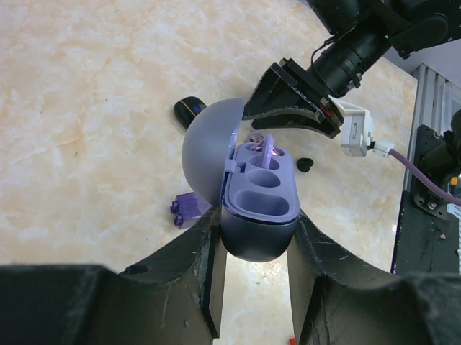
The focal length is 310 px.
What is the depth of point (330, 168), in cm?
49.3
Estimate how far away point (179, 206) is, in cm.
34.5
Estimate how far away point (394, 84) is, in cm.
66.7
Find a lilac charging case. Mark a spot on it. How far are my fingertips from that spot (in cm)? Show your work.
Where the fingertips would meet: at (255, 212), depth ≈ 14.9 cm
Lilac charging case: at (251, 190), depth ≈ 10.8 cm
Forward = object depth − fingertip depth = 10.8 − 14.9 = -4.1 cm
Right of the fingertips ≈ -0.1 cm
Down from the fingertips ≈ -1.3 cm
Distance = √(forward² + right² + down²) = √((-4.1)² + (-0.1)² + (-1.3)²) = 4.3 cm
